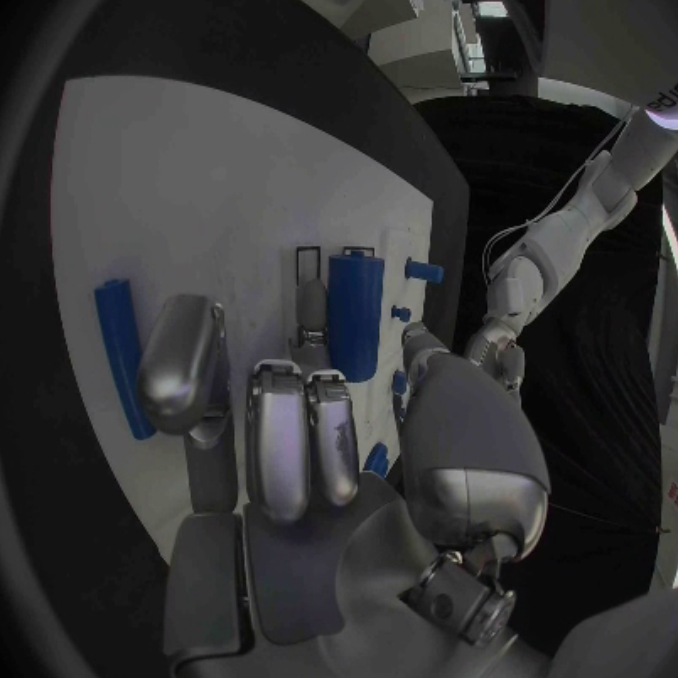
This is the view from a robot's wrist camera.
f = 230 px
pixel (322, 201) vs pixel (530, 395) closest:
pixel (322, 201)
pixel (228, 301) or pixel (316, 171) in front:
pixel (228, 301)
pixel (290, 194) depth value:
12.3cm
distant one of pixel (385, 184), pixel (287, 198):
pixel (385, 184)
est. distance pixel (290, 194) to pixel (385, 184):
11.1cm
